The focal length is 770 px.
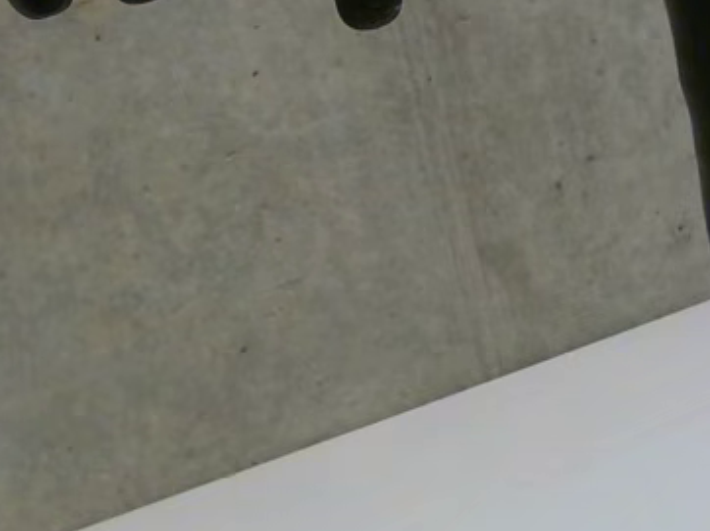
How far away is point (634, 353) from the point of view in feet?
2.225

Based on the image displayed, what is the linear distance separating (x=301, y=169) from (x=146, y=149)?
124 mm

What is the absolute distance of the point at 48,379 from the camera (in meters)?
0.619

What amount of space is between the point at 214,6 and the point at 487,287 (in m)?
0.333

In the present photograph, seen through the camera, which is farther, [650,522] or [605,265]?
[605,265]

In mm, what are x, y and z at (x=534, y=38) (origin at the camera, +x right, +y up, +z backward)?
(157, 199, -657)

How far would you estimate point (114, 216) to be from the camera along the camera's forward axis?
60.7 centimetres

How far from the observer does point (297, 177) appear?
2.078 feet

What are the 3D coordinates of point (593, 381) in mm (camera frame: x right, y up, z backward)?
(200, -96, -654)

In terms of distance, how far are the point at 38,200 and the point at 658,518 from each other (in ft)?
1.602

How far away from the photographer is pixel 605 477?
532mm

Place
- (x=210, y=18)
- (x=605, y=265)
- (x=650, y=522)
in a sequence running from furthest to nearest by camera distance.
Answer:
(x=605, y=265) → (x=210, y=18) → (x=650, y=522)

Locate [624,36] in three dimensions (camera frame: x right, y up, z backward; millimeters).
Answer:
(243, 207, -675)

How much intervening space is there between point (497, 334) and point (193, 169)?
0.305 metres

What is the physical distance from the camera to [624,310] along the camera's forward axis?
0.725 m

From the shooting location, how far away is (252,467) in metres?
0.667

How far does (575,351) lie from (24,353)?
472mm

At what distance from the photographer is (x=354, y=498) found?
0.585 metres

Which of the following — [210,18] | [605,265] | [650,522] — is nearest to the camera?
[650,522]

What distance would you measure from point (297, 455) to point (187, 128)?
0.288 meters

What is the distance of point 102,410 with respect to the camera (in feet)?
2.080

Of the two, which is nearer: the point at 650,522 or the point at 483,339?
the point at 650,522

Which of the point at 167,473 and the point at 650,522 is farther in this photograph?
the point at 167,473
